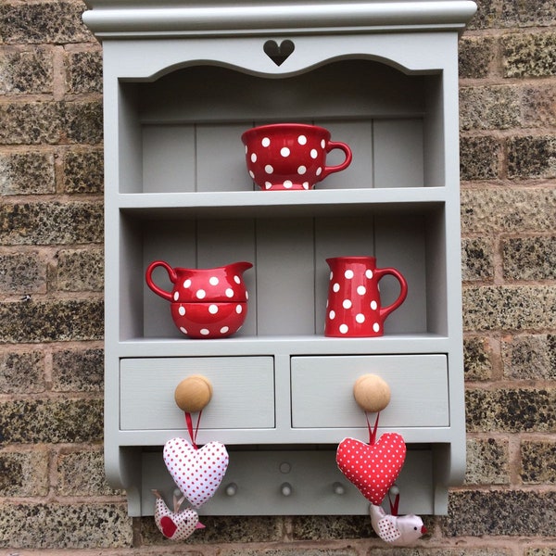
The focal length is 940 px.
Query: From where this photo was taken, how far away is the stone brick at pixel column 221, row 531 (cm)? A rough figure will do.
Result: The stone brick at pixel column 221, row 531 sits about 137 centimeters away.
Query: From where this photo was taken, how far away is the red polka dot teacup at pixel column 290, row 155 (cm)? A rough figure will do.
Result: The red polka dot teacup at pixel column 290, row 155 sits about 125 centimeters away.
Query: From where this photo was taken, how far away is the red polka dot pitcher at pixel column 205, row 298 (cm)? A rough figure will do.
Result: The red polka dot pitcher at pixel column 205, row 298 sits about 125 centimeters away.
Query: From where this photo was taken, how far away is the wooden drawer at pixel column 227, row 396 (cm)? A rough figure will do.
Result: The wooden drawer at pixel column 227, row 396 sits about 122 centimeters away.
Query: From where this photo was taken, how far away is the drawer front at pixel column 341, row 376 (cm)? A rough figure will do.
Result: The drawer front at pixel column 341, row 376 sits about 122 centimeters away.
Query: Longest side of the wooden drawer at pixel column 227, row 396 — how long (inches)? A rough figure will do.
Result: Roughly 8 inches.
